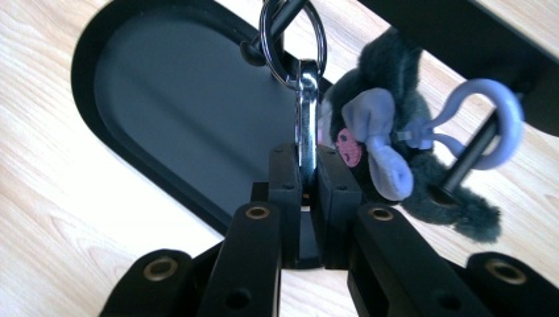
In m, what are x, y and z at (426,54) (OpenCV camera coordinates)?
(0.140, -0.098, 0.269)

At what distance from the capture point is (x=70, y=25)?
0.885 ft

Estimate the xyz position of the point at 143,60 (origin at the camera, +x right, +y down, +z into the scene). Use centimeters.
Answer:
(-12.7, -9.2, 26.6)

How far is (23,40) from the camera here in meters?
0.269

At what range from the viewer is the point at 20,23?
0.885 feet

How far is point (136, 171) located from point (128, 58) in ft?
0.345

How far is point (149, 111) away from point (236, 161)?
3.68 inches

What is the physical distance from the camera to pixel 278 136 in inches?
10.37

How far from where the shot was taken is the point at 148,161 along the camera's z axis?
26.3 centimetres

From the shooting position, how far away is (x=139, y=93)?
26.5 cm

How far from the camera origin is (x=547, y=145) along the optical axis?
267 millimetres

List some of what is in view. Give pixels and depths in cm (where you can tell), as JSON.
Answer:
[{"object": "fuzzy dark plush toy", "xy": [408, 164]}, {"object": "matt black oval tray", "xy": [191, 105], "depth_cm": 26.5}, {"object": "shiny metal clasp", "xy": [306, 112]}]

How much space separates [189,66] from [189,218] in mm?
140

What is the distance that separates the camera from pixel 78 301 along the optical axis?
0.842 ft

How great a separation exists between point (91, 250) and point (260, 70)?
225 mm

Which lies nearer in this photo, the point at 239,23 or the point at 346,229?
the point at 346,229

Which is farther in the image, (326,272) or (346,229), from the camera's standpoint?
(326,272)
